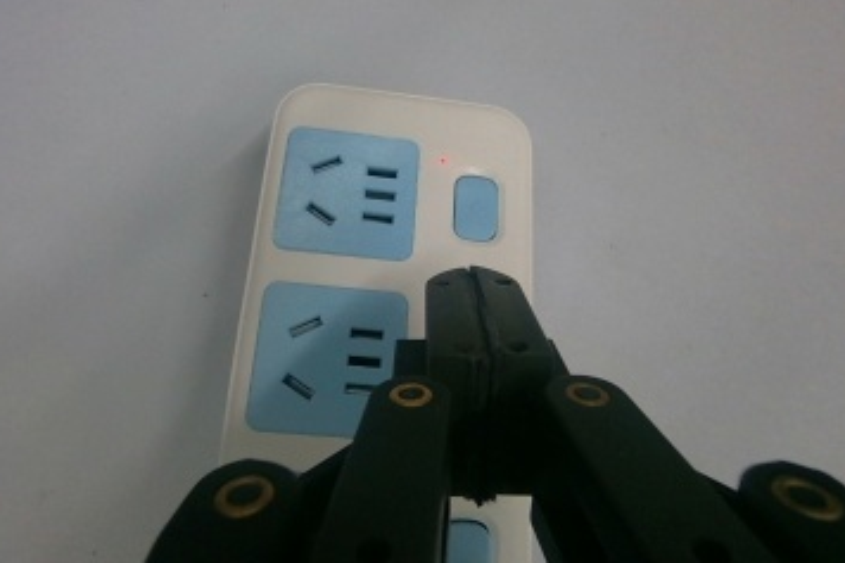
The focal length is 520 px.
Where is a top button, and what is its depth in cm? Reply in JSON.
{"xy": [478, 207], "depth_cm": 13.8}
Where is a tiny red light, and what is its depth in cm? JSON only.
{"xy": [445, 162], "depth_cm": 14.0}
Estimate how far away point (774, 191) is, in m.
0.183
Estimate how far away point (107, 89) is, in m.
0.162
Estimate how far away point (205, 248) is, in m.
0.153
